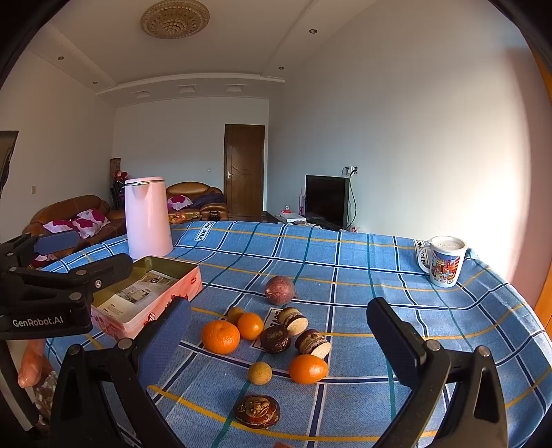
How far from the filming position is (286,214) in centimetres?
262.2

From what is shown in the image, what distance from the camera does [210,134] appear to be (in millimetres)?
3928

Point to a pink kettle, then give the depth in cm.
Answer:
(148, 217), 47.2 cm

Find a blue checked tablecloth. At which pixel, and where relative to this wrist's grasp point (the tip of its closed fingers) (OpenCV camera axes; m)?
(345, 276), offset (0.142, 0.047, 0.305)

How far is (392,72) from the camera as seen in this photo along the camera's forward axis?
1.056m

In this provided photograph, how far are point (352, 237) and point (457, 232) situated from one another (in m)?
0.889

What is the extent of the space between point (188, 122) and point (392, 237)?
454.8 centimetres

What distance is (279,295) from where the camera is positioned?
1.047 ft

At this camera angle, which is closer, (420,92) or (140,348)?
(140,348)

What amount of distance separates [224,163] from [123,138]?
2.447 metres

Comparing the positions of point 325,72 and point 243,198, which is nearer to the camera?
point 325,72

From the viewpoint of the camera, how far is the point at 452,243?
14.66 inches

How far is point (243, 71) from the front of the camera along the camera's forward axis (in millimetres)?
2836

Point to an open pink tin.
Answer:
(162, 293)

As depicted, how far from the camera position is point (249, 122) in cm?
413.5

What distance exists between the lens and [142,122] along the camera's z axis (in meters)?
3.313

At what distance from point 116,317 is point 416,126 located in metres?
1.644

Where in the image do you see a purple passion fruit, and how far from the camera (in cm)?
[279,290], 32.0 cm

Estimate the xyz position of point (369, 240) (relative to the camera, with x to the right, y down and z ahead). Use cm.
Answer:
(23.8, 0.7, 52.1)

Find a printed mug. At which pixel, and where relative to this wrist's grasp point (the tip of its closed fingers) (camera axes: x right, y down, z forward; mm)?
(445, 262), offset (353, 17, 216)

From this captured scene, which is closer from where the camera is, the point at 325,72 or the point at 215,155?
the point at 325,72

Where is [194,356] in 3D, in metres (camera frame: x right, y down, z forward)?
(-0.103, 0.146, 0.214)
